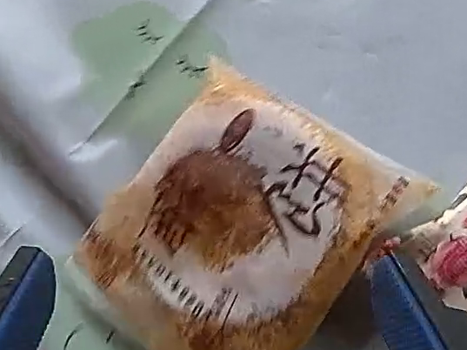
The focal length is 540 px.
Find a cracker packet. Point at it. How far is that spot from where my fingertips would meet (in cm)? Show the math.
Where the fingertips would meet: pixel (210, 250), depth ≈ 13.1 cm
Cracker packet: pixel (251, 216), depth ≈ 12.7 cm
Forward = object depth − fingertip depth = 12.7 − 13.1 = -0.4 cm
Right of the fingertips ≈ 1.0 cm
Down from the fingertips ≈ -1.0 cm
Total distance = √(forward² + right² + down²) = √((-0.4)² + 1.0² + (-1.0)²) = 1.5 cm
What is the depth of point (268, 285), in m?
0.12
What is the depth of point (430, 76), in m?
0.15
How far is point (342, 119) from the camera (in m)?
0.15
